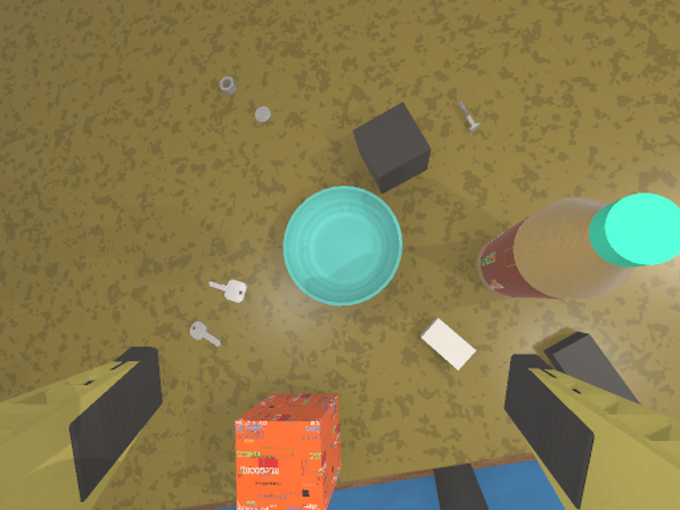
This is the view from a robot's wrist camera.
How distant is the bowl near (x=343, y=246) from the box near (x=288, y=452), in centimeters? Leave out the unit.
Answer: 18.5
How distant is the point at (x=283, y=140) from the bottle near (x=581, y=247), in centimeters? Leave out the unit.
Answer: 30.2
How distant is the key near (x=231, y=290) from the point at (x=476, y=152), in centimeters? Leave out the unit.
Answer: 28.5
How distant is the block near (x=448, y=343) from the point at (x=571, y=126), in centimeters? Leave out the unit.
Answer: 23.5
